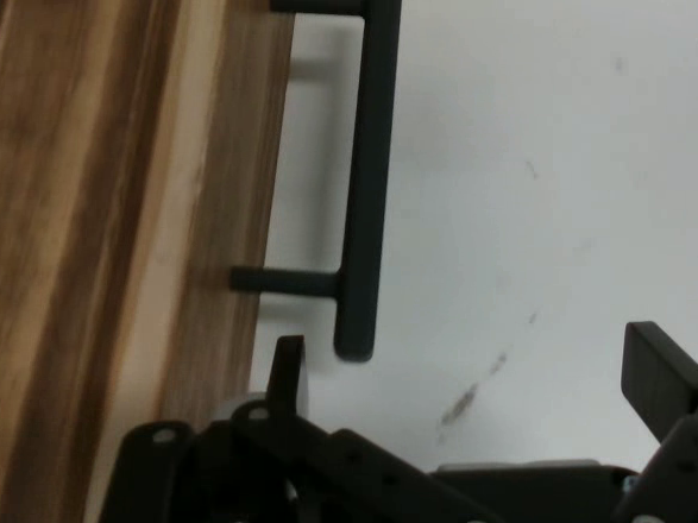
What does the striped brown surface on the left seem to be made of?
It seems to be made of wood.
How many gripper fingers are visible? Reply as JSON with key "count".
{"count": 2}
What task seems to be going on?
A gripper seems to be approaching a black bar handle, perhaps to grasp and pull it.
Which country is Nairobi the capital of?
Nairobi is the capital of Kenya.
Depth ordering question: point 307,178 in front of the handle @ 368,159 relative to the camera? Yes or no?
No.
